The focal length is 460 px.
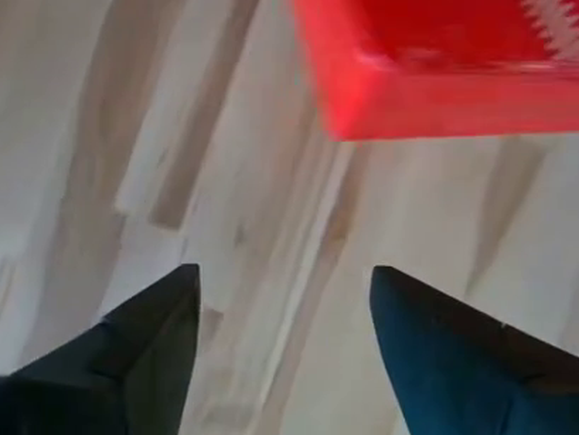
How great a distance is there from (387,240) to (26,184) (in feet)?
0.77

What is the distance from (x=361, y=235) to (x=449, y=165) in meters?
0.07

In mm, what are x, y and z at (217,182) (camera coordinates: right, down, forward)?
(-47, -23, 290)

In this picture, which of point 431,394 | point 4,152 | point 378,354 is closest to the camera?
point 431,394

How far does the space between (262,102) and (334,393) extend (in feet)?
0.64

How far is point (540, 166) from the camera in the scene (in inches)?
12.65

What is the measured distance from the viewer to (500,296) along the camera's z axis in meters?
0.32

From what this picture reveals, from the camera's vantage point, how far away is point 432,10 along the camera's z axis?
0.30 meters

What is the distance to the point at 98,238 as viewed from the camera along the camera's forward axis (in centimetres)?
28.1

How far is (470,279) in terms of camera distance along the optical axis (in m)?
0.32

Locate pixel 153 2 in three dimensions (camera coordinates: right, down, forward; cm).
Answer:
(-8.6, -13.6, 27.9)

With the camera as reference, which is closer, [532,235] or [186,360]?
[186,360]

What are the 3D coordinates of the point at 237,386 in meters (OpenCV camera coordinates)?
(-0.035, 0.110, 0.299)

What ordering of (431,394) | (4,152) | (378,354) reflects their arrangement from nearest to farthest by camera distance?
(431,394) → (4,152) → (378,354)

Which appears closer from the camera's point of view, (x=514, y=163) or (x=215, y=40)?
(x=215, y=40)

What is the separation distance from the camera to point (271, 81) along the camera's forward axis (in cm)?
29.2

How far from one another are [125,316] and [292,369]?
245 mm

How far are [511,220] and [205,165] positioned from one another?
208 millimetres

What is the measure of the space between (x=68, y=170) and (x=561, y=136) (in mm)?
326

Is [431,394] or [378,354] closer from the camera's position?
[431,394]

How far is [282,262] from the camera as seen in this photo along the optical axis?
299 mm

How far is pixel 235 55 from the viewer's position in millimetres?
288

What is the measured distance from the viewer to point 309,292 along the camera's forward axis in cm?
30.2
